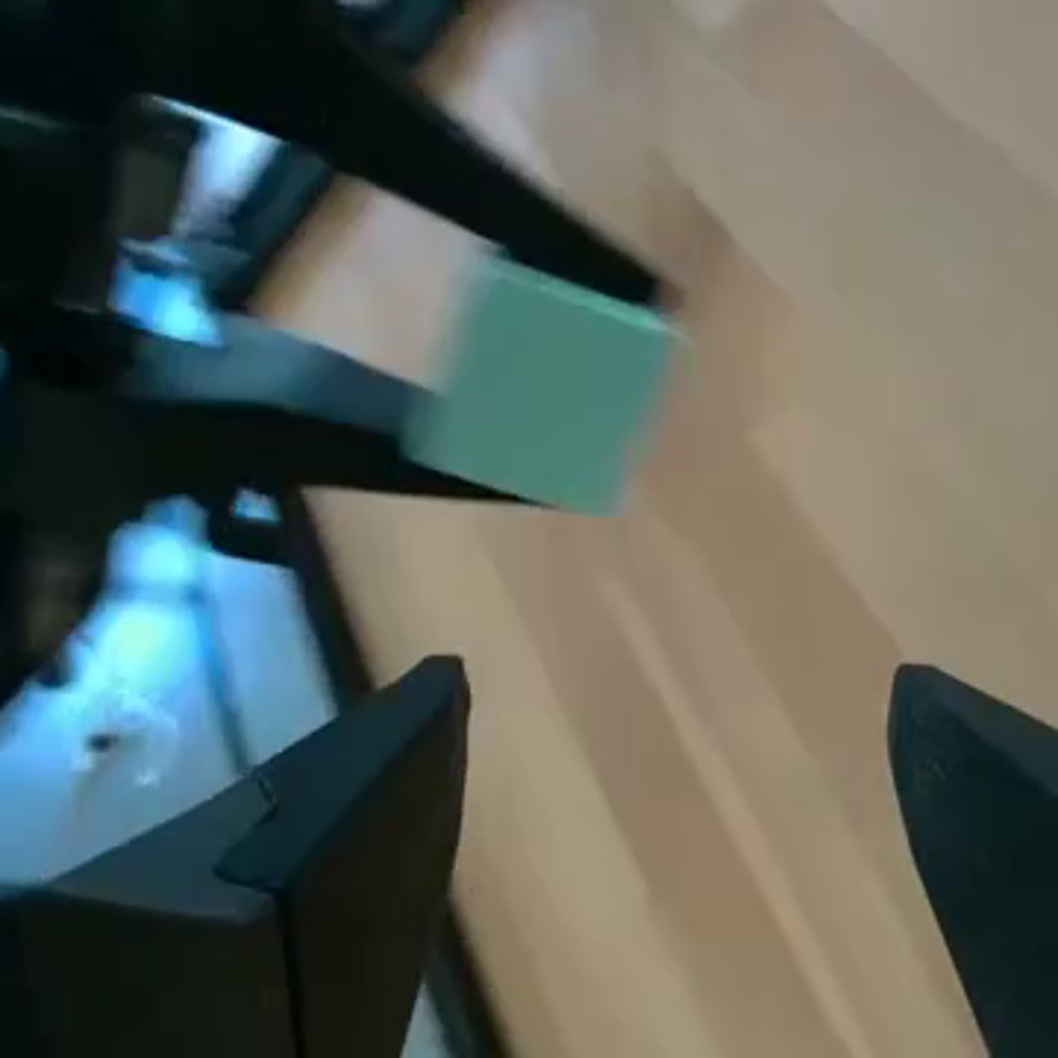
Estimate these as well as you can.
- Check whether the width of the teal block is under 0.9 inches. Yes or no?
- No.
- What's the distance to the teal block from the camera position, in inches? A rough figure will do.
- Looks like 6 inches.
